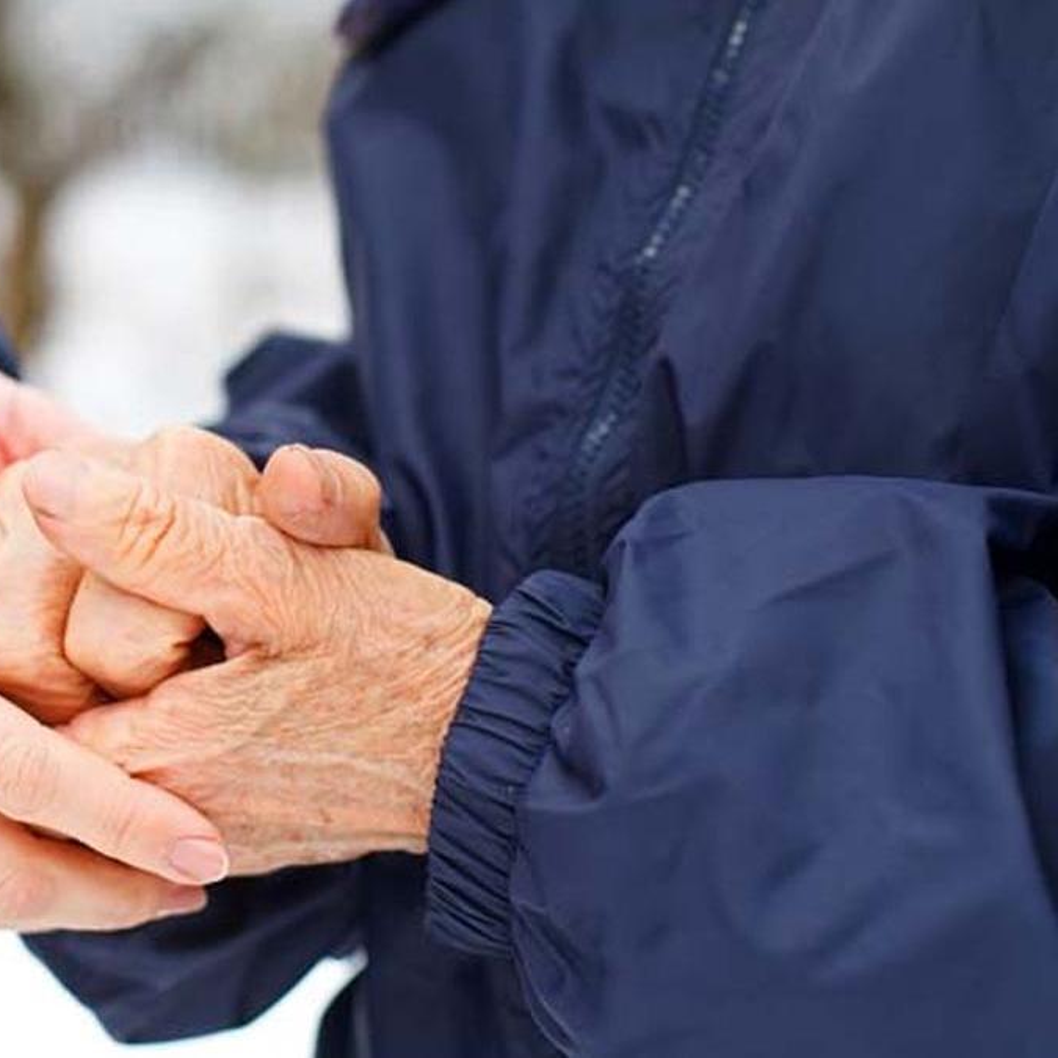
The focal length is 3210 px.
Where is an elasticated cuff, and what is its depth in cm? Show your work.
Position in the image: (502, 754)
Opposite edges: (445, 942), (554, 572)
Size in pixels = sqrt((554 - 445)^2 + (942 - 572)^2) = 386 px
Actual size: about 10.0 cm
Distance from the camera = focal length * actual size / size in pixels = 3210 * 10.0 / 386 = 83.2 cm
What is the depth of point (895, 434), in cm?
83.4
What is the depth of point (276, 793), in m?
0.874
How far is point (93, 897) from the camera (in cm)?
88.8
